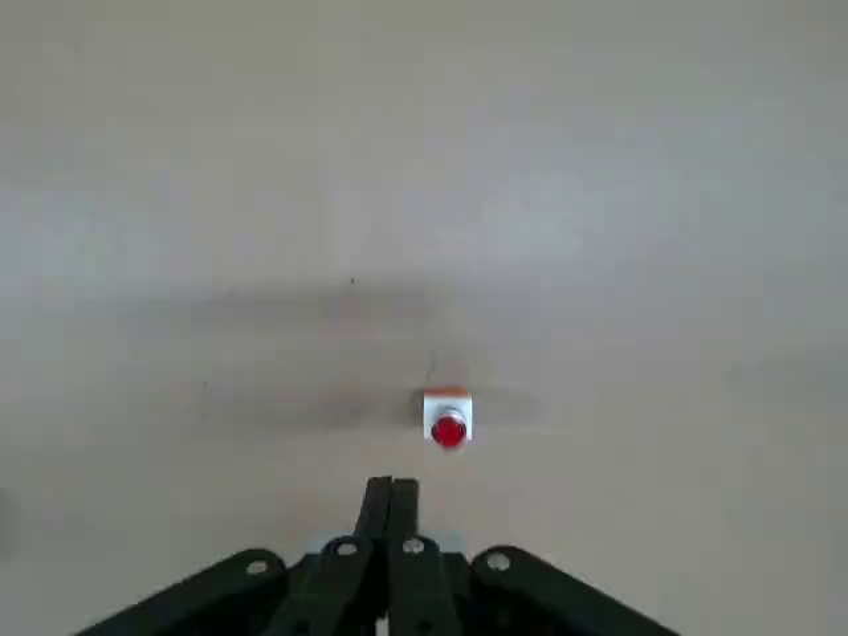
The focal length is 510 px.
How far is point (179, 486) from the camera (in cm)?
44.4
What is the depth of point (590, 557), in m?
0.440
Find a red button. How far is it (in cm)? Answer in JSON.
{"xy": [448, 431], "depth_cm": 35.8}
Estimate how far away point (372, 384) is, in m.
0.430
